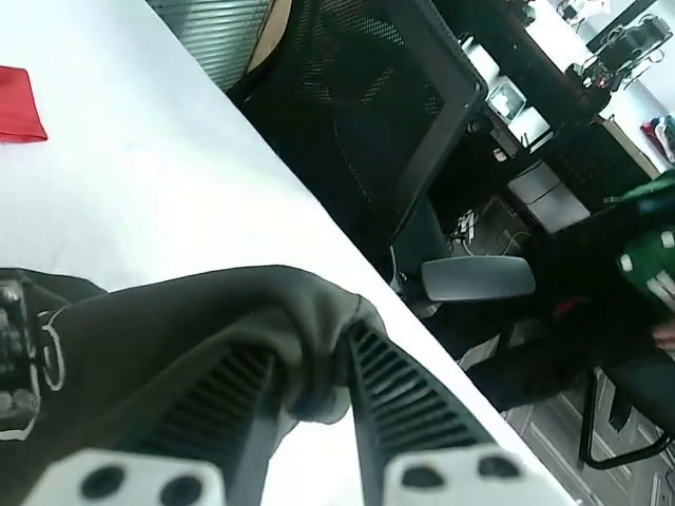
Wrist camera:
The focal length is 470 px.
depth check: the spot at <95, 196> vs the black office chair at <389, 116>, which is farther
The black office chair at <389, 116>.

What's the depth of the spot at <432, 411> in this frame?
0.092 meters.

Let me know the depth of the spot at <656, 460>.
1.826 meters.

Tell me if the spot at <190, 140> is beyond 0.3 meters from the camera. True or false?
True.

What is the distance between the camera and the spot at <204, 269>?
0.430 meters.

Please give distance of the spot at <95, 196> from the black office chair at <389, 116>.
0.315 meters.

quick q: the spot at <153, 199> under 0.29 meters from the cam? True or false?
False.

